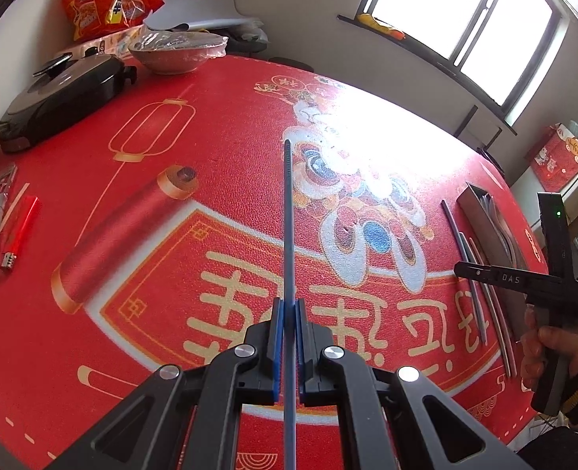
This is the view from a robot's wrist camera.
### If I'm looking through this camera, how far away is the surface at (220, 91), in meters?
Roughly 0.34 m from the viewpoint.

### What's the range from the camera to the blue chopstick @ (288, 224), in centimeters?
15 cm, roughly.

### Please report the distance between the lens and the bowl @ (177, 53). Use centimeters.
I'd estimate 29 cm.

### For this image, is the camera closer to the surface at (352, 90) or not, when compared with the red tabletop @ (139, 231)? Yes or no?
No.

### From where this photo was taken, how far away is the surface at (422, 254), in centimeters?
Estimated at 25 cm.

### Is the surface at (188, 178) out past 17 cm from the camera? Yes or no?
Yes.

